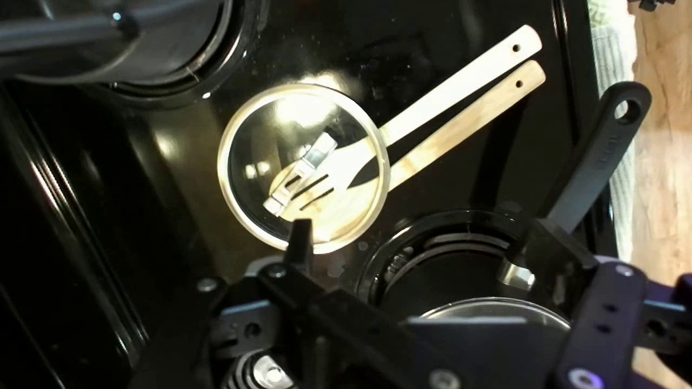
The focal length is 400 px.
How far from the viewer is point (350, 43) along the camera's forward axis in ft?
1.23

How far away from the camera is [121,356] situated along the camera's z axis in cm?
46.8

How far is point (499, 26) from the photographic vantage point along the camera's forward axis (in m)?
0.36

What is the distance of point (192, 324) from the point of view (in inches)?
3.62

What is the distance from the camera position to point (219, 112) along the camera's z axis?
1.310 ft

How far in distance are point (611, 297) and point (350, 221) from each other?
32.4 cm

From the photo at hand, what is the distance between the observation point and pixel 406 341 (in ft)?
0.26

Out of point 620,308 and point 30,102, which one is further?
point 30,102

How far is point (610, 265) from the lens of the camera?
0.12 meters

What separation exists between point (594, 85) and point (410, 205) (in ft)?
0.67

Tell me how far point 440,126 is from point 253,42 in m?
0.20

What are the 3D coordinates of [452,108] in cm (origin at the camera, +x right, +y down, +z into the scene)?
(10.1, -8.4, 38.4)

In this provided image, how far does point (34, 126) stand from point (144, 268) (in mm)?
184

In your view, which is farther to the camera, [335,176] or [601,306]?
[335,176]

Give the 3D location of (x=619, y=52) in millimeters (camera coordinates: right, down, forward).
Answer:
(255, -135, 373)

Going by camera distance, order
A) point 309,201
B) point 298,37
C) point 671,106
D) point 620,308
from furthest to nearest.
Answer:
1. point 671,106
2. point 309,201
3. point 298,37
4. point 620,308

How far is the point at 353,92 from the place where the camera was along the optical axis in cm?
38.6

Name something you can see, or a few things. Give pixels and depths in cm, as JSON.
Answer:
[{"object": "lid", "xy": [494, 308], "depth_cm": 33.8}]
